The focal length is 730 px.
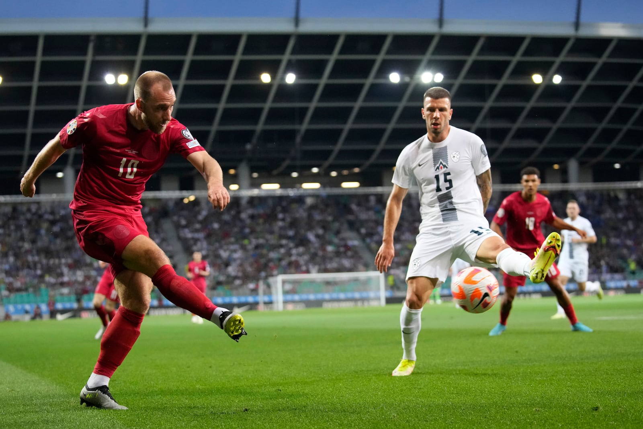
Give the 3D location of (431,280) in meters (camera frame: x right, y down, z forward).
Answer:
(0.94, 0.56, 6.24)

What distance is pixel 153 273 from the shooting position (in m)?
4.70

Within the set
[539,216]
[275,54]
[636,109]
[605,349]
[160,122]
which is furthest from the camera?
[636,109]

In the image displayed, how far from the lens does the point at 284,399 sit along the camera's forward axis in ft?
16.2

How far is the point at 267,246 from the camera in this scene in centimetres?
3528

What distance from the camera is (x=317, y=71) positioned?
32531 millimetres

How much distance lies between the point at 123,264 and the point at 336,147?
3258 cm

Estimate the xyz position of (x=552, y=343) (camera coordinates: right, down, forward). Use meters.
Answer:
(2.77, 1.54, 8.71)

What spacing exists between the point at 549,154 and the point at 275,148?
15.2 metres

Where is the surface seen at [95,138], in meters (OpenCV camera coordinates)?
(-1.52, -0.51, 4.86)

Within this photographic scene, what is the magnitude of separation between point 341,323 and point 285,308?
39.3 ft

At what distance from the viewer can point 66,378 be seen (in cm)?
694

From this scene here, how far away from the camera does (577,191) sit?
38375 mm

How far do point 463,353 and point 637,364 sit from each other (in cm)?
220

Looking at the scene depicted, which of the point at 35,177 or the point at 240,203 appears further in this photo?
the point at 240,203

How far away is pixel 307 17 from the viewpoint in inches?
1132

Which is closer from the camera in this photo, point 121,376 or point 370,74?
point 121,376

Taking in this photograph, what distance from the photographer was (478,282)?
614 cm

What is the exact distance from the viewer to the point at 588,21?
30078 millimetres

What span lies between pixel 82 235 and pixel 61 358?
5.22 metres

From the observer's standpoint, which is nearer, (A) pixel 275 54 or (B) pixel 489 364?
(B) pixel 489 364

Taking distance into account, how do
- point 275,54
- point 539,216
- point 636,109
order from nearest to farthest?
1. point 539,216
2. point 275,54
3. point 636,109

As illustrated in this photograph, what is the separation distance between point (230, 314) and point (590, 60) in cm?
3194
